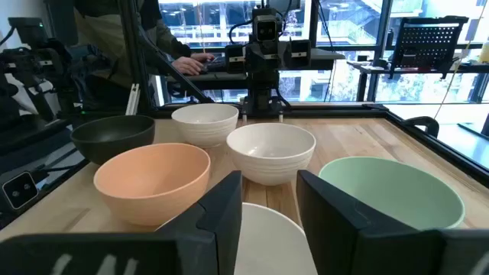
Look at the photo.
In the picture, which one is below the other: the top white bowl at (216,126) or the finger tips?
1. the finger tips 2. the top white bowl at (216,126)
1
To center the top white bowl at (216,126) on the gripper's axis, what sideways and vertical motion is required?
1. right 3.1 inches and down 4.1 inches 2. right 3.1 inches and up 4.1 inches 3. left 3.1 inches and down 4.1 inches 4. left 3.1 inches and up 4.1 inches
3
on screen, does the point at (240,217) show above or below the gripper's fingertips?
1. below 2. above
1
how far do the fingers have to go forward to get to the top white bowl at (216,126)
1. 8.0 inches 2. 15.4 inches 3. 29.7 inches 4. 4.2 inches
2
